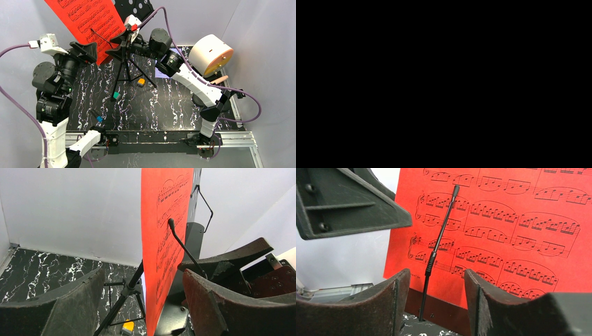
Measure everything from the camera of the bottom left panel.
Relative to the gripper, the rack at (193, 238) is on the right.
